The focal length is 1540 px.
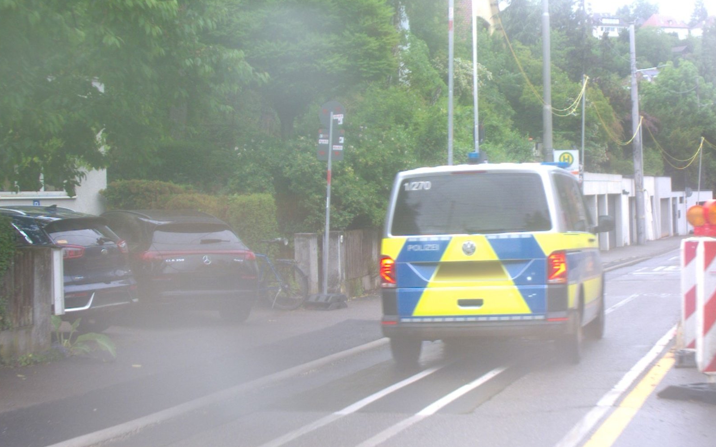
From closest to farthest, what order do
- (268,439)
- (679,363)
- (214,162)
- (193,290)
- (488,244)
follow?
1. (268,439)
2. (488,244)
3. (679,363)
4. (193,290)
5. (214,162)

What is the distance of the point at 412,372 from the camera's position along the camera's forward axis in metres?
13.9

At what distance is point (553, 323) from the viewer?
1378 cm

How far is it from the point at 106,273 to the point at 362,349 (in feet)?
10.1

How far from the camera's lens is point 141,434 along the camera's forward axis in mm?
10824

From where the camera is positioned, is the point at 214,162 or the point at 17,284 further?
the point at 214,162

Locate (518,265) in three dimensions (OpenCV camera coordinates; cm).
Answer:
(144, 37, 1370)

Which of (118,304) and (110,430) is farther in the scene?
(118,304)

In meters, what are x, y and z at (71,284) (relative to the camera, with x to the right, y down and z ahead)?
(-2.82, 0.60, 15.17)

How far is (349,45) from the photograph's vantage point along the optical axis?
1027 inches

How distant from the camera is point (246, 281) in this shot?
19322 mm

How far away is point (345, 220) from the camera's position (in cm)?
2501

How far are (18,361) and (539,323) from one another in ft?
15.7

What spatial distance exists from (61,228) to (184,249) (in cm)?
227

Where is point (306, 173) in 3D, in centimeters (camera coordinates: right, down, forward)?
(-83, -81, 2503)

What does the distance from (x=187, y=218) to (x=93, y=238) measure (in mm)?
2279

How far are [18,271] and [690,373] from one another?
6250mm

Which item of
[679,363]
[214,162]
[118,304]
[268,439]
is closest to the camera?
[268,439]

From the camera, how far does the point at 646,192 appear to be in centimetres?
7239

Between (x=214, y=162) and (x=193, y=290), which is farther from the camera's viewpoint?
(x=214, y=162)

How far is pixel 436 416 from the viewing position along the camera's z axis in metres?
11.4

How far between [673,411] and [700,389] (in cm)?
284

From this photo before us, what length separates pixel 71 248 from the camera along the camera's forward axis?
49.7 feet
